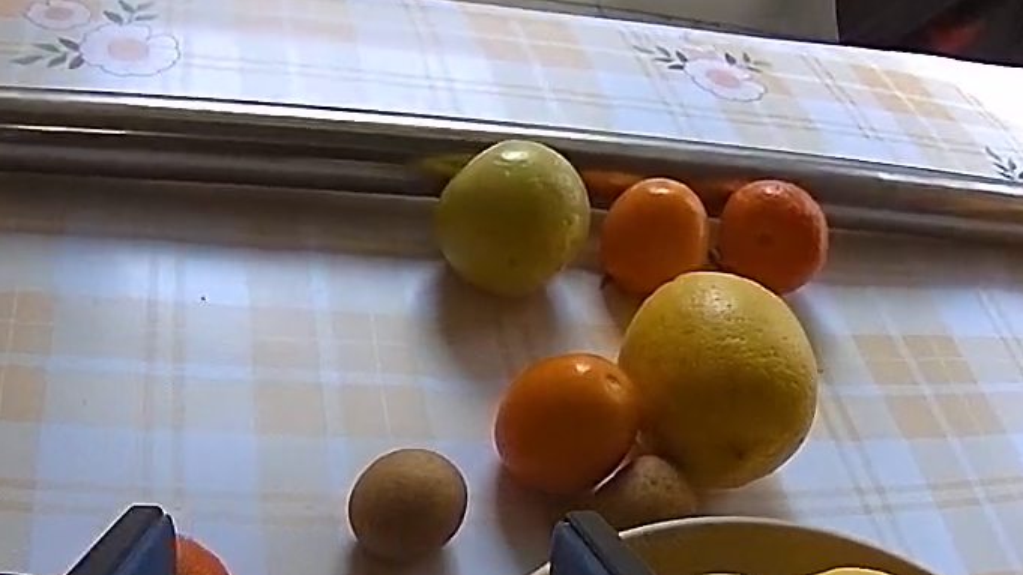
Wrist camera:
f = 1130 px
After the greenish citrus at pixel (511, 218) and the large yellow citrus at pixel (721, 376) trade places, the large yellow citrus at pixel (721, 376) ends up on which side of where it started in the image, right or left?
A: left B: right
A
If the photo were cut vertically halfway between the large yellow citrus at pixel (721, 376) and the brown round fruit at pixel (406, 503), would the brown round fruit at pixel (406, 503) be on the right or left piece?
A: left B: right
A
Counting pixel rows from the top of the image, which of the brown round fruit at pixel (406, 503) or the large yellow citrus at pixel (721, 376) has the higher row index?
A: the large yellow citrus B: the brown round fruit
B
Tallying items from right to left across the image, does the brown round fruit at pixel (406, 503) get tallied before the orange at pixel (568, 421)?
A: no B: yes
A
